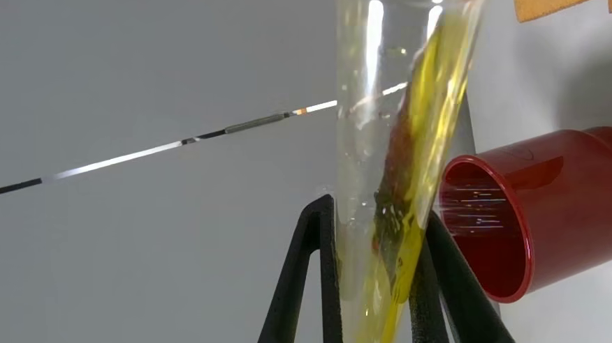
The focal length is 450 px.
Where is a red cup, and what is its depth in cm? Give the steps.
Location: (552, 199)
Opposite edges: (527, 140), (584, 270)
Span in pixels = sqrt((584 - 527)^2 + (270 - 140)^2) = 142 px
Physical span: about 7.3 cm
Distance = focal length * physical span / span in pixels = 450 * 7.3 / 142 = 23.1 cm
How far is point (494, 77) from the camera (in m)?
0.34
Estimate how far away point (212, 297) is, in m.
0.36
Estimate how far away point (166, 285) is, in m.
0.35
